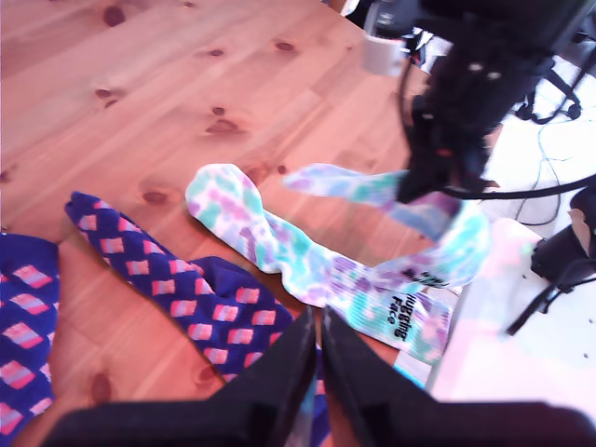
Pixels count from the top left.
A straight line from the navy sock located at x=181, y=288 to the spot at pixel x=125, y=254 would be 0.056 m long.
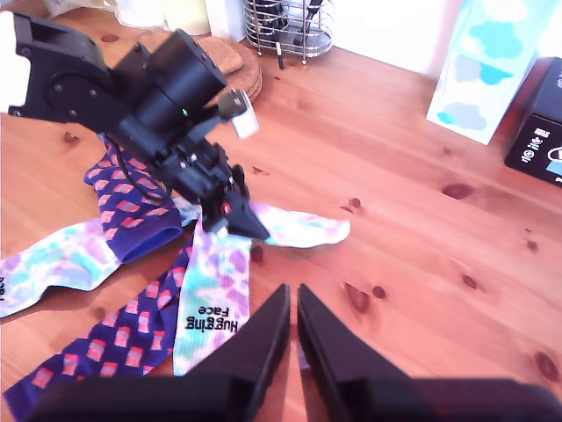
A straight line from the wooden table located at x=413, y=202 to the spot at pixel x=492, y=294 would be 0.146 m long.
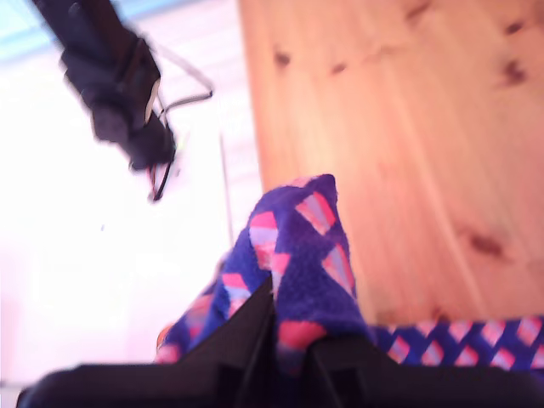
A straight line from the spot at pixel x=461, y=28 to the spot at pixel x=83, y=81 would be 0.448 m long.
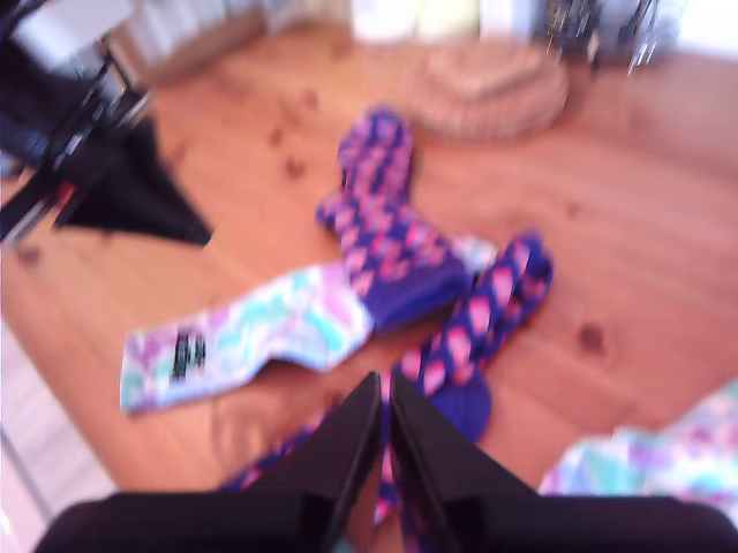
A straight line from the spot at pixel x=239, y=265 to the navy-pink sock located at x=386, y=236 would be 0.158 m long.
